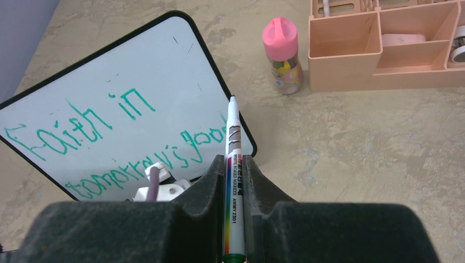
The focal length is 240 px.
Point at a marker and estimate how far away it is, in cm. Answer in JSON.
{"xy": [233, 226], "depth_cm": 9.5}
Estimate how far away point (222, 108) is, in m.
0.297
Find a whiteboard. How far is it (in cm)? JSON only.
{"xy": [128, 112], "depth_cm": 29.5}
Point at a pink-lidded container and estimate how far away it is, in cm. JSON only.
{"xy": [279, 32], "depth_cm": 27.2}
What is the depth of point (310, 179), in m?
0.335
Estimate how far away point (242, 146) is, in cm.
33.0
